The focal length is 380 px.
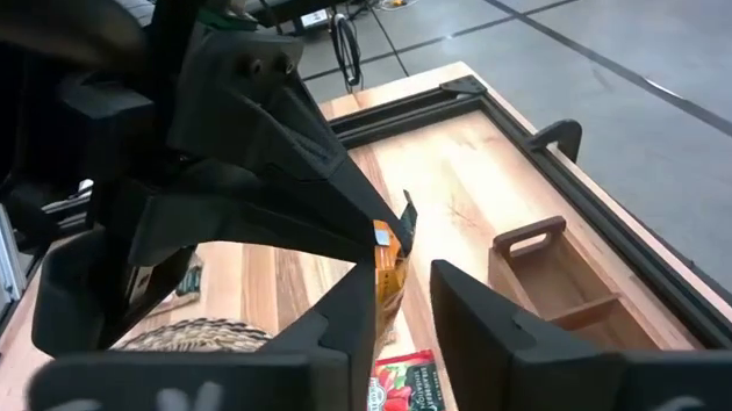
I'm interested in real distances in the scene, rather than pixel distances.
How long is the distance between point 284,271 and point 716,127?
82.80 inches

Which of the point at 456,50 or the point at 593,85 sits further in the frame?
the point at 456,50

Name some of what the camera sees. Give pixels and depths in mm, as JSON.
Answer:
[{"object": "long wooden tray", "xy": [550, 273], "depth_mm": 372}]

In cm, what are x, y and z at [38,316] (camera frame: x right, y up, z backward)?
(-11.0, -3.7, -12.6)

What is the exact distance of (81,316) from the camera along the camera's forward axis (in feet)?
0.409

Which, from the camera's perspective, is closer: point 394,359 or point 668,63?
point 394,359

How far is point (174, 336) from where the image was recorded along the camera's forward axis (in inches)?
16.38

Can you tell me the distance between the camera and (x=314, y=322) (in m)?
0.068

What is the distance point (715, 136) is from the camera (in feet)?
5.342

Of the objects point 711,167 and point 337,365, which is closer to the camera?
point 337,365

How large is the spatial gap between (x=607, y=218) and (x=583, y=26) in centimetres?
286.2

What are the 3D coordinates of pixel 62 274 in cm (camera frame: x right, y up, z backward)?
(-9.9, -2.3, -12.1)

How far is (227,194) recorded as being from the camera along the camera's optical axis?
113mm

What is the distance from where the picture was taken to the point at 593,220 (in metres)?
0.412

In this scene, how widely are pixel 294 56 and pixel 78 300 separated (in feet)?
0.350

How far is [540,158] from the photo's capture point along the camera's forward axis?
487mm

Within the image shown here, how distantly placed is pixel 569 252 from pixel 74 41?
376 millimetres

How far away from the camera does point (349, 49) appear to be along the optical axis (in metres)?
1.383
